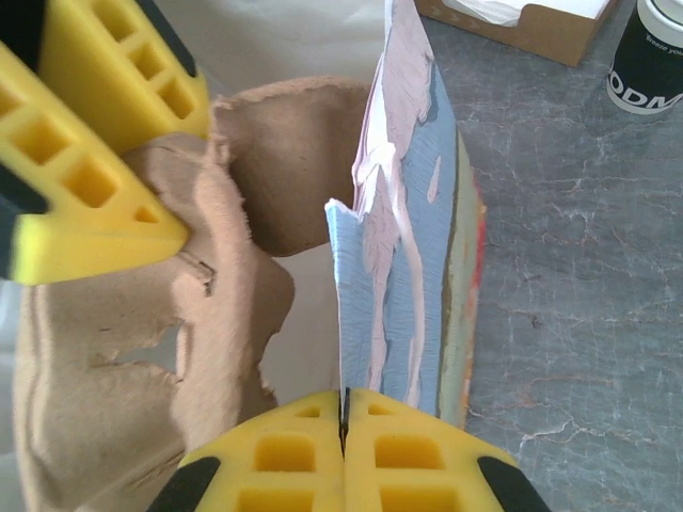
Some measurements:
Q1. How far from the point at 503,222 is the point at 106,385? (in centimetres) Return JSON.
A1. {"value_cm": 33.0}

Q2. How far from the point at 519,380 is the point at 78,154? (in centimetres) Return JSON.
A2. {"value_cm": 34.1}

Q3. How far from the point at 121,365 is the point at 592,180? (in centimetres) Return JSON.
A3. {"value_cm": 38.2}

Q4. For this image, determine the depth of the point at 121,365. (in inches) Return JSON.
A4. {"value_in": 5.5}

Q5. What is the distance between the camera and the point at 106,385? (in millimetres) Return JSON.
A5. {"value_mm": 134}

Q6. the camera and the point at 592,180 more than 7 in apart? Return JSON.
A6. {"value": true}

